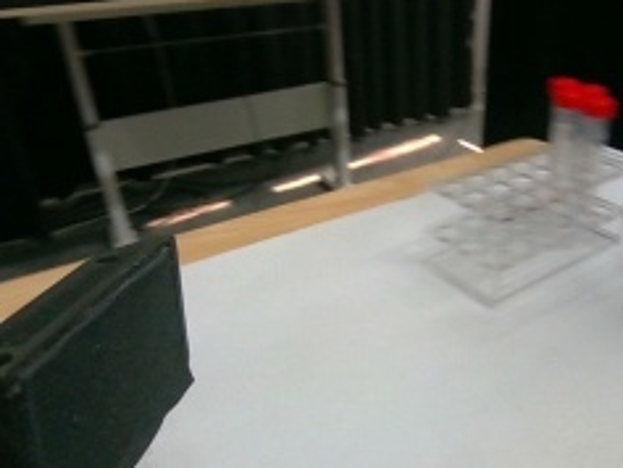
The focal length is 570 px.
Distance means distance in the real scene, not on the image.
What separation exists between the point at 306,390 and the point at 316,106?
169.8 cm

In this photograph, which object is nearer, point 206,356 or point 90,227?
point 206,356

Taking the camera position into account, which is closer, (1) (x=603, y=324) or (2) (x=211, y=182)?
(1) (x=603, y=324)

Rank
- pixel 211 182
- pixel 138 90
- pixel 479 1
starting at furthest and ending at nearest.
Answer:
1. pixel 479 1
2. pixel 211 182
3. pixel 138 90

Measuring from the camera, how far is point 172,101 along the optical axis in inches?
81.19

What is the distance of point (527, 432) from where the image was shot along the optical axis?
0.292 meters

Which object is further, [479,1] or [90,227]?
[479,1]

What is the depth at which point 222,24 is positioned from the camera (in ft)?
6.791

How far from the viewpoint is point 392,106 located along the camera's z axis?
2.585 m

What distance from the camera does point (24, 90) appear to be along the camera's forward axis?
2.053 meters

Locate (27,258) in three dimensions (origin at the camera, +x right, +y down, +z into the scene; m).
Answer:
(-0.845, 0.077, 1.869)

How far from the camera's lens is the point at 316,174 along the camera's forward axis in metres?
2.230

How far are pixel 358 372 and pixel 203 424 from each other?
0.307 ft

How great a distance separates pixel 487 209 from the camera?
378 millimetres

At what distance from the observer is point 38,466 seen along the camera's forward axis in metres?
0.065

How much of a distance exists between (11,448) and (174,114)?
5.916 feet

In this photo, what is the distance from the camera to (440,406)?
317mm

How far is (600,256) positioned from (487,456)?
231 millimetres

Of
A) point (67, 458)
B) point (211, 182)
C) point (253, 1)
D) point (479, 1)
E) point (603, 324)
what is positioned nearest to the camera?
point (67, 458)

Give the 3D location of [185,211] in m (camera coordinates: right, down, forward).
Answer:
(-0.421, -0.076, 2.041)

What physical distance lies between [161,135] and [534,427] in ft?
5.433

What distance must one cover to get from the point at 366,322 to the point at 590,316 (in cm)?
15.5

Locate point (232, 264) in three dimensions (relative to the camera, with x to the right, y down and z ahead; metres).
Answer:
(-0.062, 0.025, 0.482)
